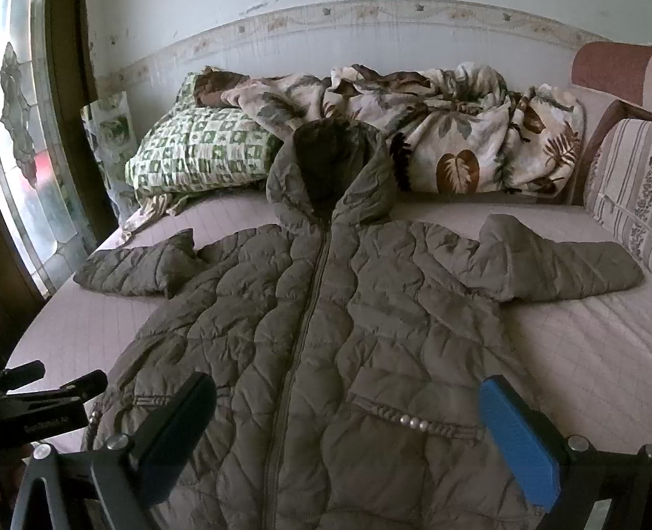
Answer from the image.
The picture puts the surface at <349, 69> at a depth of 31.3 inches.
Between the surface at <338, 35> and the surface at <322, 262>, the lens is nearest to the surface at <322, 262>.
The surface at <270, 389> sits 12.0 inches from the camera.
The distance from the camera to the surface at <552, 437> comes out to 2.4 inches.
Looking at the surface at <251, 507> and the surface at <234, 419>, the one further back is the surface at <234, 419>.
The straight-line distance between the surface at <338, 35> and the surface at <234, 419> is 41.4 inches.
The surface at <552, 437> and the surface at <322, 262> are 18.4 inches apart.
